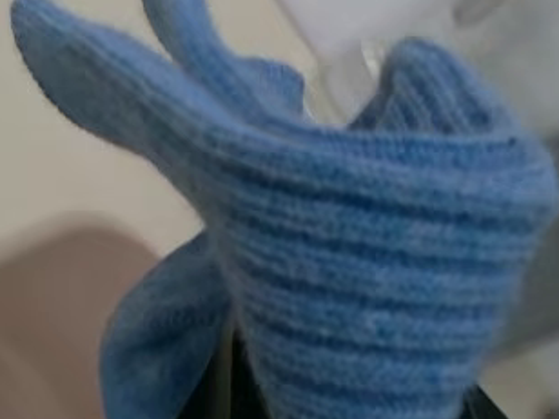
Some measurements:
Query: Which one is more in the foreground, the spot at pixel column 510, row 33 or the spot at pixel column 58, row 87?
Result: the spot at pixel column 58, row 87
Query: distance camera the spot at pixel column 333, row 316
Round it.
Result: 6 cm
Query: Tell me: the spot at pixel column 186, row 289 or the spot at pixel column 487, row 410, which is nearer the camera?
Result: the spot at pixel column 487, row 410
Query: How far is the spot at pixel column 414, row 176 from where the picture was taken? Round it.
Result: 6 cm
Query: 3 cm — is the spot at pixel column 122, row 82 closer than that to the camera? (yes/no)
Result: no
